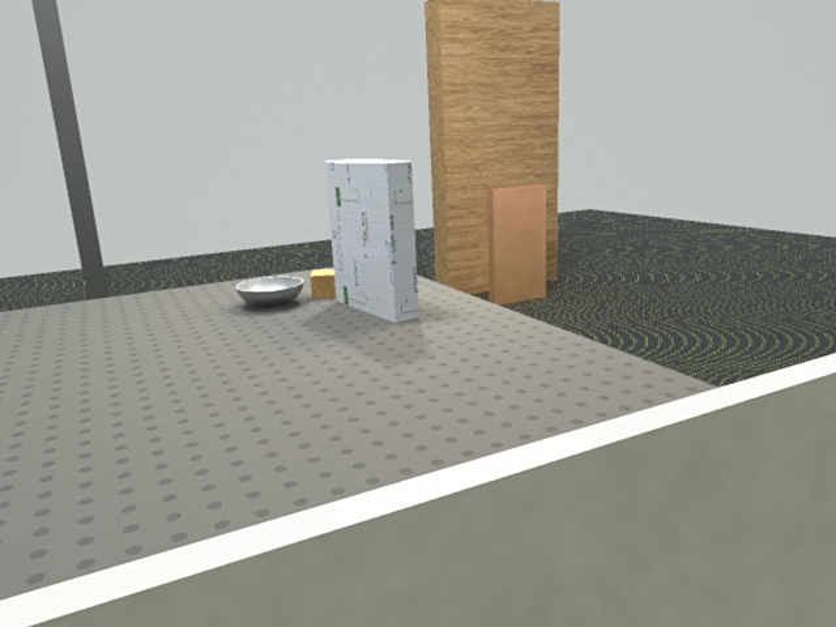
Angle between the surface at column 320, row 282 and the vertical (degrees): 1
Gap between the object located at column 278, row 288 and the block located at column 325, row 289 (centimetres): 1.2
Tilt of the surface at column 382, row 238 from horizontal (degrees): 90
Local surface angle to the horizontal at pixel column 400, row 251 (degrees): 90
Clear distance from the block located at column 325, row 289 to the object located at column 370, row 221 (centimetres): 1.9
